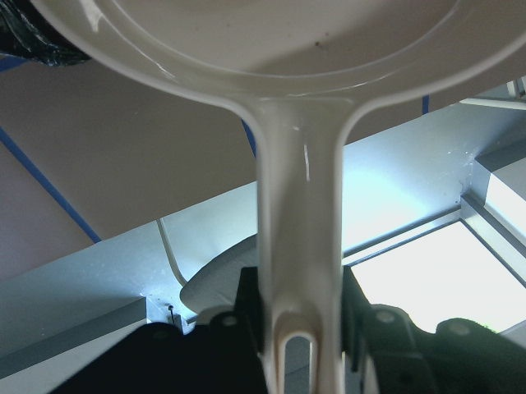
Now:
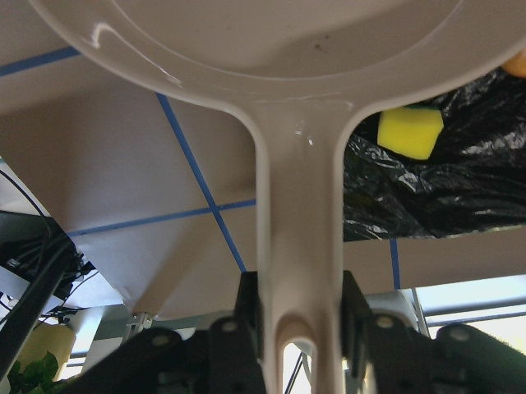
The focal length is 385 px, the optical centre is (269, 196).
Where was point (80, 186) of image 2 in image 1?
out of view
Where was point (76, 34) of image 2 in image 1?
moved
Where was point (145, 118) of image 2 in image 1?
out of view
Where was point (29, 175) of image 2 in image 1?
out of view
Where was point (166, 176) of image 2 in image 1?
out of view
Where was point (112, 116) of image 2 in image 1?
out of view
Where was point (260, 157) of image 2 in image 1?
moved
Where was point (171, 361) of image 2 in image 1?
on the gripper
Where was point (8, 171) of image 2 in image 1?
out of view
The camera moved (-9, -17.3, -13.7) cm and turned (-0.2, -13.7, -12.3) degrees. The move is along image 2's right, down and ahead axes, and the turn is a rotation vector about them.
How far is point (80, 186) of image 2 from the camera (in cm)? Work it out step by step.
Match in image 1: out of view, so can't triangulate
Depth by eye ≈ 52.0 cm
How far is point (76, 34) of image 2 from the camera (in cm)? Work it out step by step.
Match in image 1: it moved, so can't triangulate
Depth by eye ≈ 14.1 cm
